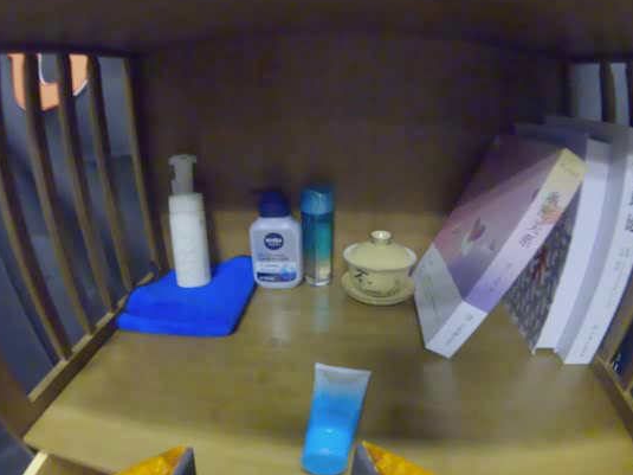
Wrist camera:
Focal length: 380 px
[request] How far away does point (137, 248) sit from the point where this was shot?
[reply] Approximately 45.2 centimetres.
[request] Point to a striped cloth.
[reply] I can't spot any striped cloth.
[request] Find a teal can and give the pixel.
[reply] (320, 231)
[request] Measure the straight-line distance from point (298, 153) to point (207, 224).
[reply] Just about 16.1 centimetres.
